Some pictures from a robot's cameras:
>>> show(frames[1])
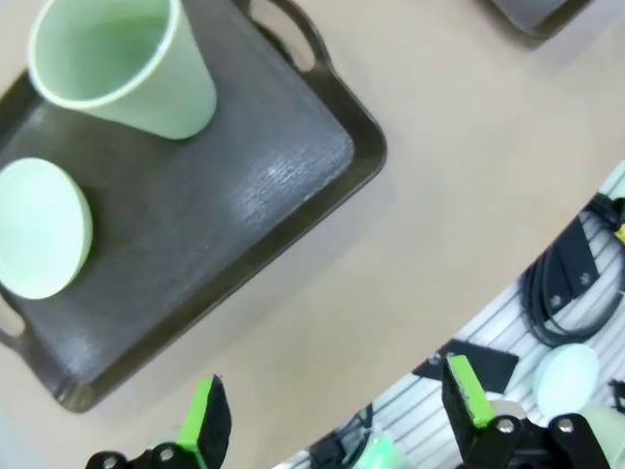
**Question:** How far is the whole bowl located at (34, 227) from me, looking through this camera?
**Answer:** Its depth is about 28.2 cm.

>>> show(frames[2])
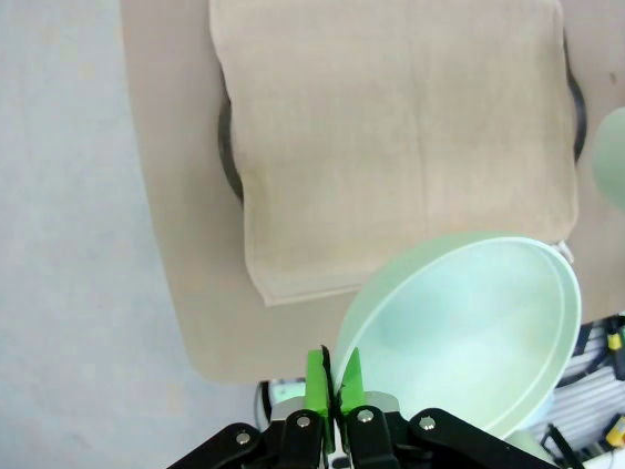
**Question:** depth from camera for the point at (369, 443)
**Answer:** Approximately 9.0 cm.

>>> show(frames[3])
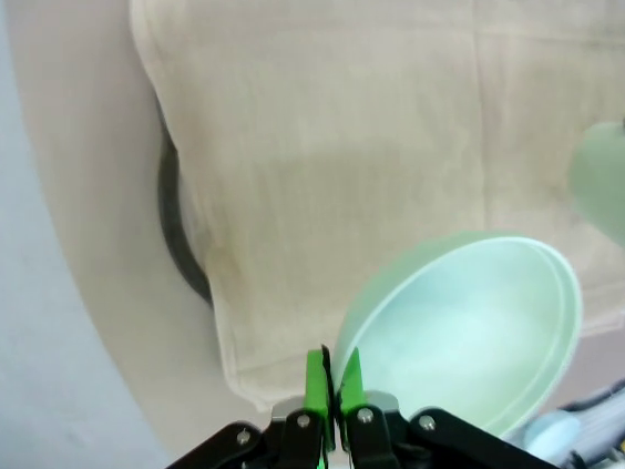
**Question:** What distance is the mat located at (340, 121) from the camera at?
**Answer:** 24.5 cm from the camera.

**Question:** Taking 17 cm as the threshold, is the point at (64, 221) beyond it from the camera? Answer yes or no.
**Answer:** Yes

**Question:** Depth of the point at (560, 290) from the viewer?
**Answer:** 16.3 cm.

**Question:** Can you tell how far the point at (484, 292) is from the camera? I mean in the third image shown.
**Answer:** Looks like 17.0 cm.

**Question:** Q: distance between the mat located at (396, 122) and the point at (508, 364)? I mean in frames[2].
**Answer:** 31.4 cm or so.

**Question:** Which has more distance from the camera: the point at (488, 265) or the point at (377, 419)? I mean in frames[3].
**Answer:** The point at (488, 265), by depth.

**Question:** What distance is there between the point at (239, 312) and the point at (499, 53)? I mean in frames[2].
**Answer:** My estimate is 45.5 cm.

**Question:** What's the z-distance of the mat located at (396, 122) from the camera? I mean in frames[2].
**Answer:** Roughly 43.3 cm.

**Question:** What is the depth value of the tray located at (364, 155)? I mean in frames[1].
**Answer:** Estimated at 34.0 cm.

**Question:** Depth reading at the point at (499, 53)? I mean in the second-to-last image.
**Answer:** That's 42.3 cm.

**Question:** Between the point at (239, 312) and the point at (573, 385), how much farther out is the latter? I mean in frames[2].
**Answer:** About 27.9 cm.

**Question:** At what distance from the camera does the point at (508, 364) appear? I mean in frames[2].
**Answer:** 18.5 cm or so.

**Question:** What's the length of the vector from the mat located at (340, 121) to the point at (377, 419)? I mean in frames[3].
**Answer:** About 18.9 cm.

